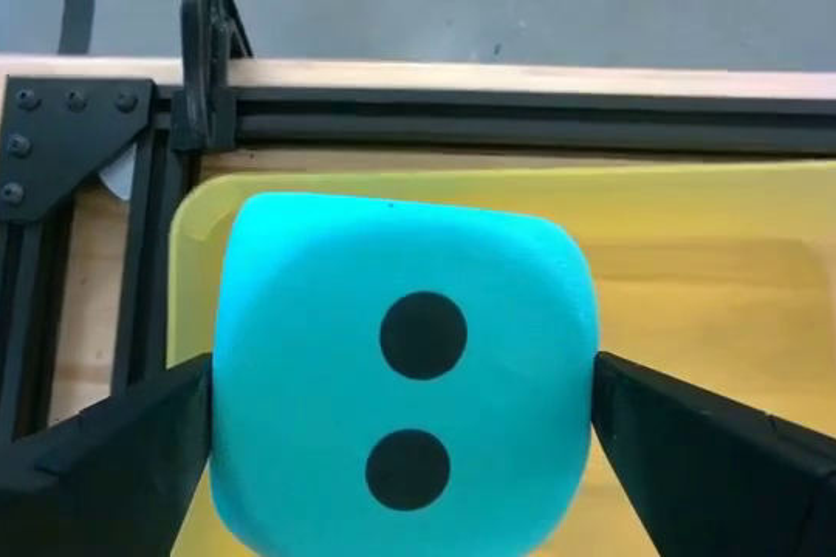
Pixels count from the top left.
Prompt: Tell me the horizontal and vertical moves to align the end effector with the yellow tray at [698, 232]. (in cm)
Response: 12.6 cm right, 0.6 cm up

Prompt: How far must the arm move sideways so the gripper is aligned with the teal die at [401, 393] in cm?
Response: 0.2 cm left

